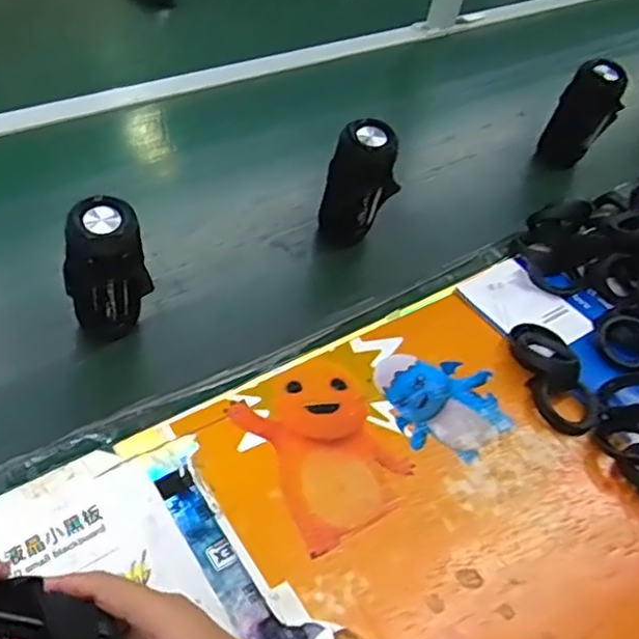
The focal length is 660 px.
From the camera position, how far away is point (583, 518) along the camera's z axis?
618 millimetres

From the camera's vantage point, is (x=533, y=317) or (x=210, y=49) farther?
(x=210, y=49)

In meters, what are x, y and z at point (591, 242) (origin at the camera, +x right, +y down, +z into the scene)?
(0.313, -0.094, 0.826)

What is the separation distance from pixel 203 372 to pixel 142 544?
0.231 metres

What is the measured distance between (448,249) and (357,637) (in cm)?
73.6

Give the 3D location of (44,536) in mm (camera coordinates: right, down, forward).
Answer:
(-215, 169, 501)

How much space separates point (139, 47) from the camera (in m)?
1.456

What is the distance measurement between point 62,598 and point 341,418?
31.0 cm

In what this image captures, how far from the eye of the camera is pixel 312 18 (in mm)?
1447

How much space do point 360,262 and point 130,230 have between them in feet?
1.249

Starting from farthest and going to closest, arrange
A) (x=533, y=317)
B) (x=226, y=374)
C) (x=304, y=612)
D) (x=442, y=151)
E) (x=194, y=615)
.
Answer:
(x=442, y=151) → (x=533, y=317) → (x=226, y=374) → (x=304, y=612) → (x=194, y=615)

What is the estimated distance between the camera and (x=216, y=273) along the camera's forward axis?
2.404ft

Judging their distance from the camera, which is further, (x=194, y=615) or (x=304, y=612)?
(x=304, y=612)

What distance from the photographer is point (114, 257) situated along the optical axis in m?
0.565

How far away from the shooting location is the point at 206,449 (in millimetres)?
576

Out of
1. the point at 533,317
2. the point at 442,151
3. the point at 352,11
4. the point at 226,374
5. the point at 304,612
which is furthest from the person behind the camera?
the point at 352,11

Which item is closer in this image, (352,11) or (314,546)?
(314,546)

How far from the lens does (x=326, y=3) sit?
4.714 feet

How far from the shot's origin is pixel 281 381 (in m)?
0.639

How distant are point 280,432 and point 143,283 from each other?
187 mm

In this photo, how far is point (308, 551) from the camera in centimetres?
54.3

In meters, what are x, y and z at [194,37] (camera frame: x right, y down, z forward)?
(-0.289, -0.652, 1.448)

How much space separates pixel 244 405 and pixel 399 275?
672 millimetres
